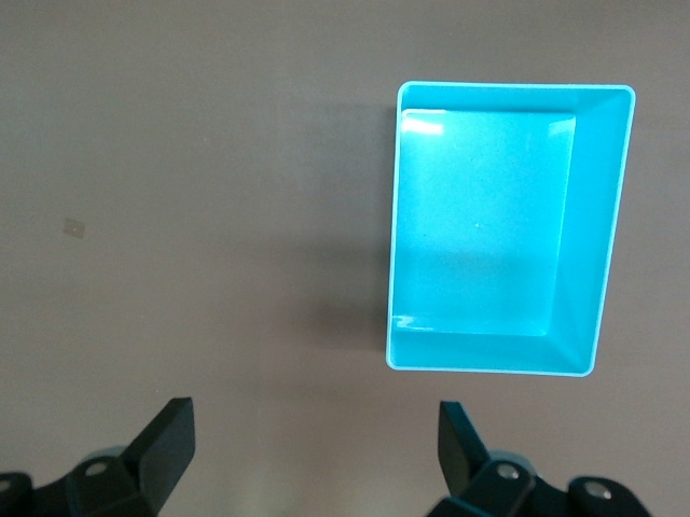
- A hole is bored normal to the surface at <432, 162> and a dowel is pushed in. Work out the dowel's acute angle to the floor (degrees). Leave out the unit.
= 90
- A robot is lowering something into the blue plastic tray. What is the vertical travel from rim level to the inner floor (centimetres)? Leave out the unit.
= 10
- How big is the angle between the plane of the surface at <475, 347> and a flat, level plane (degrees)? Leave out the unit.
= 88
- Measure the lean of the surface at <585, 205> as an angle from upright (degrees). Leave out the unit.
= 3
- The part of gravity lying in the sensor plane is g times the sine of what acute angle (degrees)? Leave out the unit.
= 11
